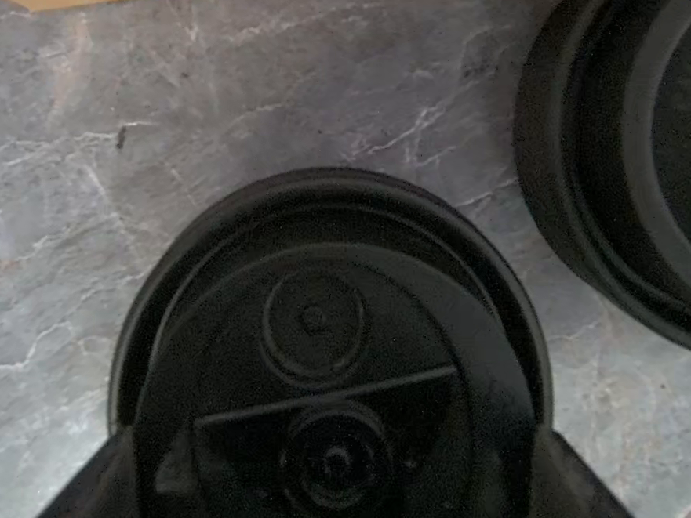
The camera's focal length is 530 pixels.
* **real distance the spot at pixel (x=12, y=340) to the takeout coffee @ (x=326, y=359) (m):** 0.098
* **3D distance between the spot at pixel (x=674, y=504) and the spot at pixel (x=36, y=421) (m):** 0.168
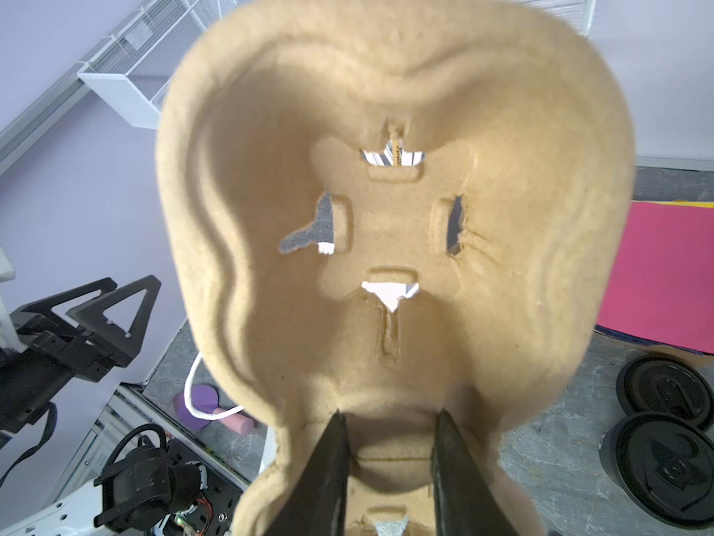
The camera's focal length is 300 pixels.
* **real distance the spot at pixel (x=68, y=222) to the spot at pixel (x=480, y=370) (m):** 0.776
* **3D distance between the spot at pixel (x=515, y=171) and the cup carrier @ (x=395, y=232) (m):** 0.043
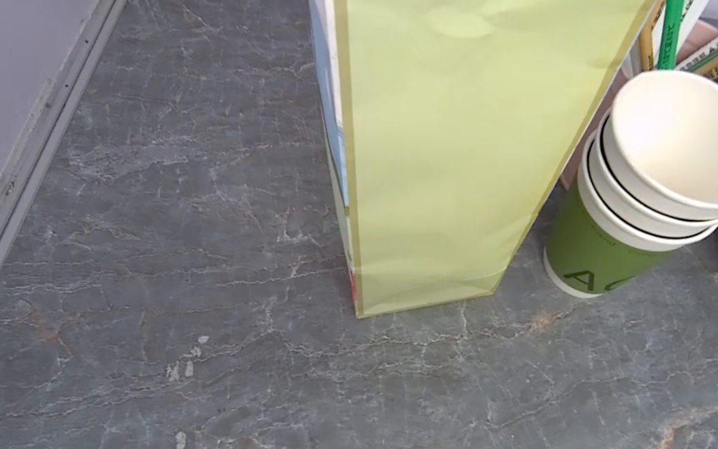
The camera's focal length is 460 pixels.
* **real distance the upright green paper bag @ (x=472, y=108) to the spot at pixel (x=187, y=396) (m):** 0.264
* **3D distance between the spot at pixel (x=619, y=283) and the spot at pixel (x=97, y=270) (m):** 0.391
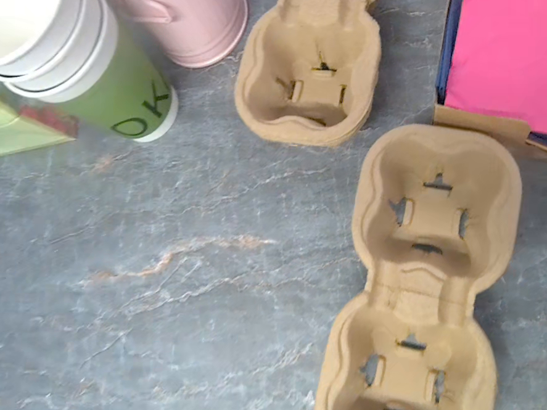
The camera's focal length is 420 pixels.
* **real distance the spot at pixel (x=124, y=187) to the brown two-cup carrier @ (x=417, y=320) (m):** 0.284
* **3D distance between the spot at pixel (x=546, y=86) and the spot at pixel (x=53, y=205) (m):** 0.427
